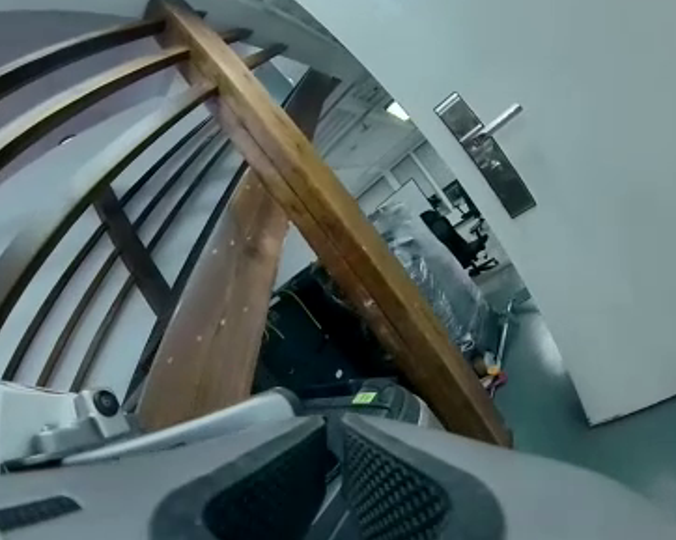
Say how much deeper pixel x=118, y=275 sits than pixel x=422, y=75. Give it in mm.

978

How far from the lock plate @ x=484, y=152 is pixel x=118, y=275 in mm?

2081

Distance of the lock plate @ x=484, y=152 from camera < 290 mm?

No.

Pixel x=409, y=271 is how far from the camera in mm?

1336

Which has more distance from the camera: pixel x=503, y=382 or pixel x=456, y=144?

pixel x=503, y=382

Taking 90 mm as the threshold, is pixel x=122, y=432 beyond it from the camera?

Yes.

